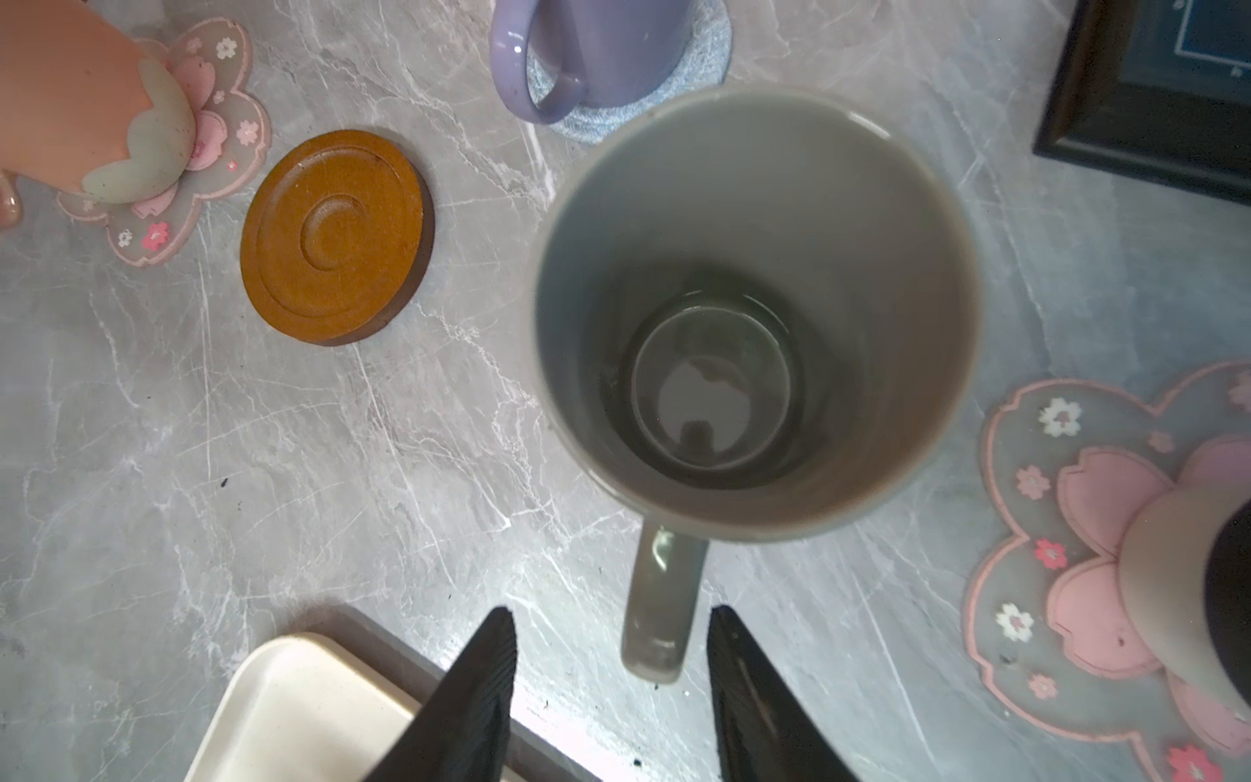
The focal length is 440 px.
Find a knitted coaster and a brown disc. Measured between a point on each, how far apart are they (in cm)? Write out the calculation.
Knitted coaster: pixel (704, 41), depth ≈ 21.5 cm
Brown disc: pixel (334, 236), depth ≈ 23.5 cm
Gap across the image ≈ 21.1 cm
Depth gap = 23.5 − 21.5 = 2.0 cm
Distance = √(gap across the image² + depth gap²) = √(21.1² + 2.0²) = 21.2 cm
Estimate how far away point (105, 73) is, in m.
0.22
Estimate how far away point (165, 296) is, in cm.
25.8
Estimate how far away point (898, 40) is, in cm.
20.6
